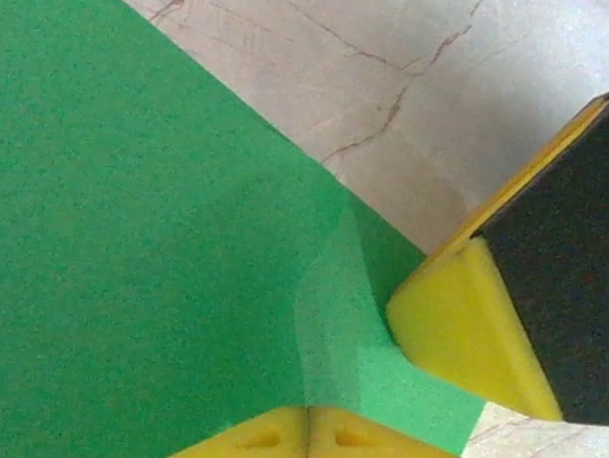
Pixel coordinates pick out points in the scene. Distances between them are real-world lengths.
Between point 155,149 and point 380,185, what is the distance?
5.1 centimetres

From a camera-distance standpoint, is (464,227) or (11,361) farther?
(464,227)

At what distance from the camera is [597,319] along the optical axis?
98 mm

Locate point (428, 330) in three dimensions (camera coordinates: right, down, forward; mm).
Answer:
(25, 20, 124)

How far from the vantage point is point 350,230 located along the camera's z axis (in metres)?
0.136

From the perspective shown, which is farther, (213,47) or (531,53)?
(531,53)

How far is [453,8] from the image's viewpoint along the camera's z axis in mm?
152

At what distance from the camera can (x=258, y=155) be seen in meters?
0.127

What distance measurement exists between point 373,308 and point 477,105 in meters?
0.059

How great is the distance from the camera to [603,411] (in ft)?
0.332

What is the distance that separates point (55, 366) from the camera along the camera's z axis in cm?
10.8

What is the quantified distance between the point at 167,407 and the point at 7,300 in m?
0.035

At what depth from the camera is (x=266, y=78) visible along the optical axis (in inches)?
5.06

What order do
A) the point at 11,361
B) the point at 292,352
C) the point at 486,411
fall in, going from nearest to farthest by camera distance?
the point at 11,361 → the point at 292,352 → the point at 486,411

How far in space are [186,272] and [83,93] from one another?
0.039 metres

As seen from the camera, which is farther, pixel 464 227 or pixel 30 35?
pixel 464 227

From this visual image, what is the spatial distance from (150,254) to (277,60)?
49 millimetres

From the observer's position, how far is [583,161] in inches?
3.70

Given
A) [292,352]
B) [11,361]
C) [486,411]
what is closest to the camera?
[11,361]

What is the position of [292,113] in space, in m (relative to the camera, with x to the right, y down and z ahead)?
(-0.003, -0.025, 0.131)

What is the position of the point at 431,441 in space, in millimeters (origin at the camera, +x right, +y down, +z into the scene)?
(29, 49, 143)

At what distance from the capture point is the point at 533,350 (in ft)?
0.341
